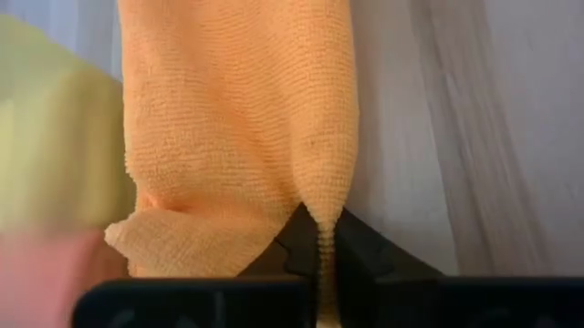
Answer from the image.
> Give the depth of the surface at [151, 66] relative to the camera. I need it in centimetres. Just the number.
12.2
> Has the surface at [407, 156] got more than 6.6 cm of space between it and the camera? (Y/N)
Y.
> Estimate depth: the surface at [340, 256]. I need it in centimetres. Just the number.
8.0
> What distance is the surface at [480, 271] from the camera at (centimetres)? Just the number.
8.4
